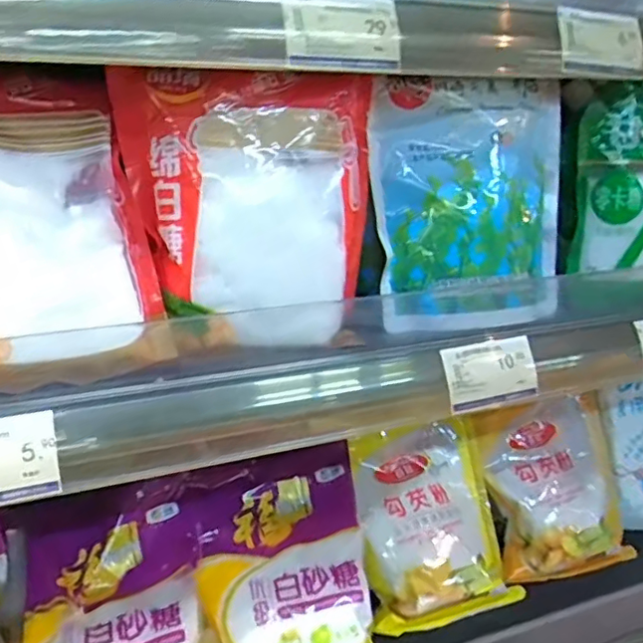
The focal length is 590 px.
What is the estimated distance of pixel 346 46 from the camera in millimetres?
313

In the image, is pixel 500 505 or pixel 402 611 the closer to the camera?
pixel 402 611

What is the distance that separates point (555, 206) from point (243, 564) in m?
0.342

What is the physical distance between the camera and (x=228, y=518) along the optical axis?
0.466 meters

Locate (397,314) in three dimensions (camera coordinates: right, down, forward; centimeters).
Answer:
(5.0, -0.5, 39.0)

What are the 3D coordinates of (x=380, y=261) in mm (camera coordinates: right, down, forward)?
(40, -40, 396)

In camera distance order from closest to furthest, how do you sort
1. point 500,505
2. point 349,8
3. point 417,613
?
point 349,8 → point 417,613 → point 500,505

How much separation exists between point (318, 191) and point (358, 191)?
0.027 m

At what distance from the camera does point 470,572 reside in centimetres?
49.7

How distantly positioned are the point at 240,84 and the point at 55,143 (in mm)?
105

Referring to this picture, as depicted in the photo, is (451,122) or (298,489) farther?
(298,489)

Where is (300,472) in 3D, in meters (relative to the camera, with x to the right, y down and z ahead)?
(-0.018, 0.127, 0.501)

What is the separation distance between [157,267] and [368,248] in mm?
141

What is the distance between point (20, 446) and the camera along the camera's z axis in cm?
28.1

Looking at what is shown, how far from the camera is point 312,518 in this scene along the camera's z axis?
480 mm

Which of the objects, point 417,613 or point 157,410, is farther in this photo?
point 417,613

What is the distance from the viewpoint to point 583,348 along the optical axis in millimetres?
485

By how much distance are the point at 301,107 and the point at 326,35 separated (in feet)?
0.129

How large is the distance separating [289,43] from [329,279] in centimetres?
13.0

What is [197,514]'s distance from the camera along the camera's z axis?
1.531 ft

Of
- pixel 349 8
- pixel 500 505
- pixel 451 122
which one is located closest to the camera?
pixel 349 8

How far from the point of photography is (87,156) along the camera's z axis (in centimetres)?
32.2

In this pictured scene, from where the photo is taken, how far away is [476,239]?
38.5 centimetres
